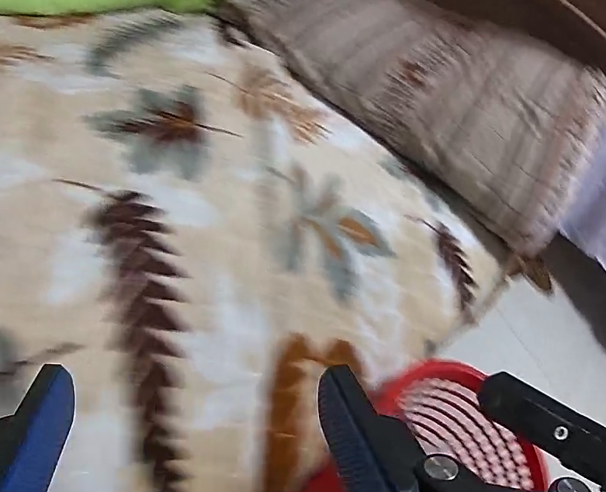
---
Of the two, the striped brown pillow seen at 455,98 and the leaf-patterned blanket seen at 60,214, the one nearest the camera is the leaf-patterned blanket.
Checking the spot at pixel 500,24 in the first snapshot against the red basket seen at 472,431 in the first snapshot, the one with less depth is the red basket seen at 472,431 in the first snapshot.
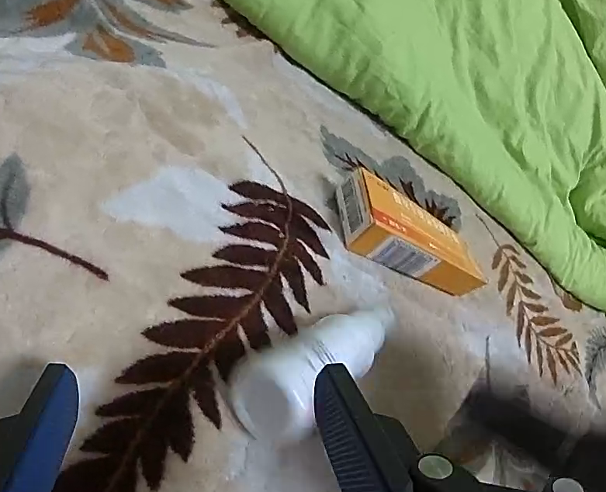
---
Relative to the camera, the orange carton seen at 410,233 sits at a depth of 26 centimeters.
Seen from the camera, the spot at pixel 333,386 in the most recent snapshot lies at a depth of 11 centimeters.
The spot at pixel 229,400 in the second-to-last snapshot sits 27 centimeters from the camera.
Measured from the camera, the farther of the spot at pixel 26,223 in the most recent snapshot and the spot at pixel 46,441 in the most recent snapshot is the spot at pixel 26,223 in the most recent snapshot.
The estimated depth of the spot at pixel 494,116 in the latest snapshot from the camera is 48 centimeters.
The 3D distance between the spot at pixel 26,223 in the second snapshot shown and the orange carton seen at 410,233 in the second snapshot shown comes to 20 centimeters.
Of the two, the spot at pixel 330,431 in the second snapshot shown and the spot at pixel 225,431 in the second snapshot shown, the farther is the spot at pixel 225,431 in the second snapshot shown.
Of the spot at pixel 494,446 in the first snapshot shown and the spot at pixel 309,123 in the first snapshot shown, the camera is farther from the spot at pixel 309,123 in the first snapshot shown.
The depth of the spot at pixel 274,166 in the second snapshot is 26 centimeters.
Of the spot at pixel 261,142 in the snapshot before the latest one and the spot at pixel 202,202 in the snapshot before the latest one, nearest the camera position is the spot at pixel 202,202 in the snapshot before the latest one.
